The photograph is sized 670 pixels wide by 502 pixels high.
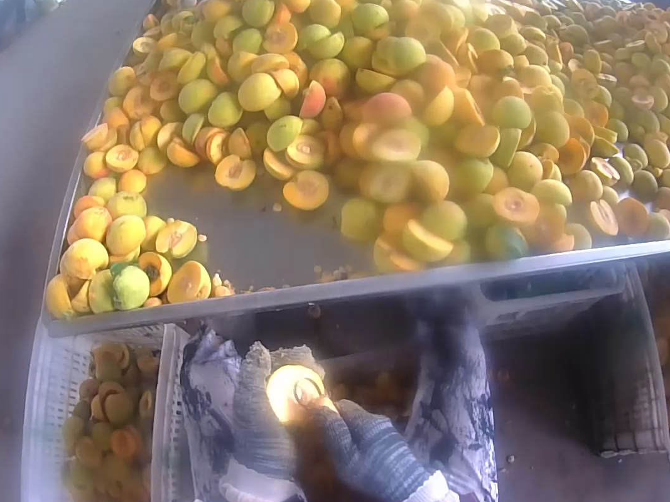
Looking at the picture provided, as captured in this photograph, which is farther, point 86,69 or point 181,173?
point 86,69

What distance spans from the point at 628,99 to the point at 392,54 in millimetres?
589

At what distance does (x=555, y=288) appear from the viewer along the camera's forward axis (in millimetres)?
673

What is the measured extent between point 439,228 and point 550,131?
288mm

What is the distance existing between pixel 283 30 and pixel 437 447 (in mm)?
661

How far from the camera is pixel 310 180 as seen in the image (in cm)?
56.0

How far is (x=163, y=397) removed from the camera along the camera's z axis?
56.9cm

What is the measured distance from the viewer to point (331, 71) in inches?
23.08

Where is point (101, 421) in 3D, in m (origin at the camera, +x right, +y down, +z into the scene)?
(-0.487, 0.339, 0.635)

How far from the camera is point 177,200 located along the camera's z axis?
2.024ft

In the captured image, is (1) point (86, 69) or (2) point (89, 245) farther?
(1) point (86, 69)

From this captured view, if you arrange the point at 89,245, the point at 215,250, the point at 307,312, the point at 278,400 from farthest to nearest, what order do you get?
the point at 307,312, the point at 215,250, the point at 89,245, the point at 278,400

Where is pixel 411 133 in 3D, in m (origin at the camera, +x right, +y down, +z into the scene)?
(0.104, -0.163, 0.511)

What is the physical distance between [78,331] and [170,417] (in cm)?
24.2

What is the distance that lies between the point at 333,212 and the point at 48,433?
0.720 meters

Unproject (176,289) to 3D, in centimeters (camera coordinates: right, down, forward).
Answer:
(-21.0, 4.7, 48.0)

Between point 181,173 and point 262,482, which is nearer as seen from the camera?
point 262,482

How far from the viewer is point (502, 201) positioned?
0.473m

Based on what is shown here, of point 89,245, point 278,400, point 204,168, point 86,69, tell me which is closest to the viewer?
point 278,400

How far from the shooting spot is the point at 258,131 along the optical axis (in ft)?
1.943

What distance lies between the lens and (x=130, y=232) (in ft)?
1.646

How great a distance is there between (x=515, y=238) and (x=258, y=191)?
382 millimetres

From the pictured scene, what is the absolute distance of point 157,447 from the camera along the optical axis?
1.731 ft
